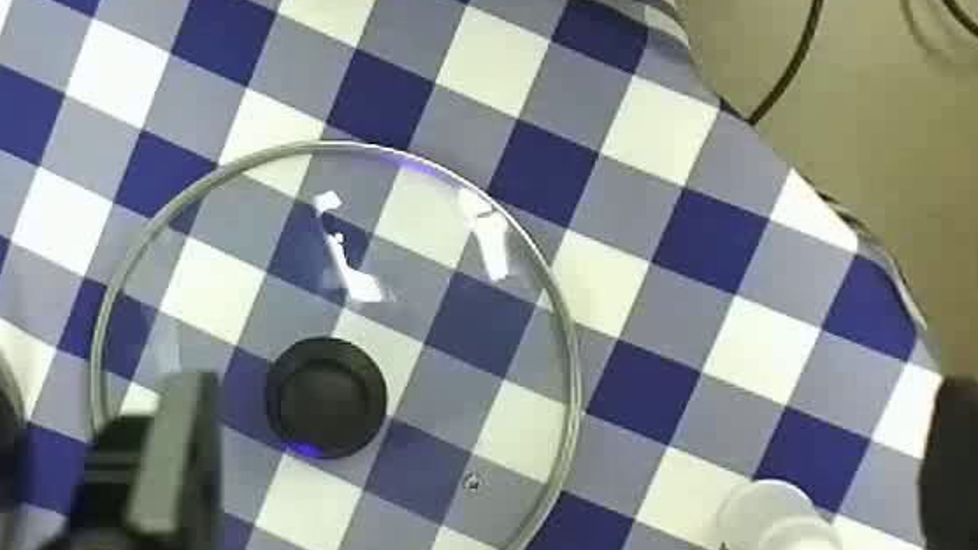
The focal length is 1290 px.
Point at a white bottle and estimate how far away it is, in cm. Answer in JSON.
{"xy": [782, 538], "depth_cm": 54.4}
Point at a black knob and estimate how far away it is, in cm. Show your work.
Pixel: (323, 396)
Edges: (264, 398), (387, 398)
Size in pixels = 387 - 264 = 123 px
True size ≈ 5.6 cm
Distance from the camera = focal length × true size / size in pixels = 1290 × 5.6 / 123 = 58.7 cm
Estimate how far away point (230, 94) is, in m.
0.642
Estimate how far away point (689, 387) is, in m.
0.616
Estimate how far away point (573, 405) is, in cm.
61.8
